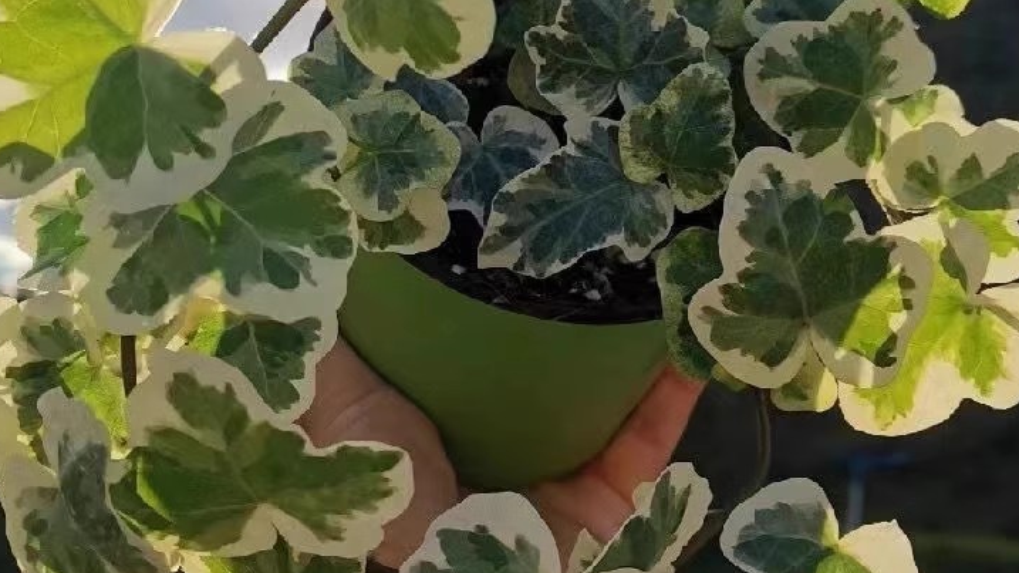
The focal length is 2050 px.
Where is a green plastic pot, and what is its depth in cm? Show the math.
Location: (499, 373)
Endpoints: (341, 312), (624, 418)
Span in pixels = sqrt((624 - 341)^2 + (418 - 312)^2) = 302 px
Physical span: about 9.4 cm
Depth = focal length * physical span / span in pixels = 2050 * 9.4 / 302 = 63.8 cm
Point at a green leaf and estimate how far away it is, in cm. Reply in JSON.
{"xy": [49, 43], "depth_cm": 46.5}
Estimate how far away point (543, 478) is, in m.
0.67
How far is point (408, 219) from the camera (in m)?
0.57
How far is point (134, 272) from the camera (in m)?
0.47
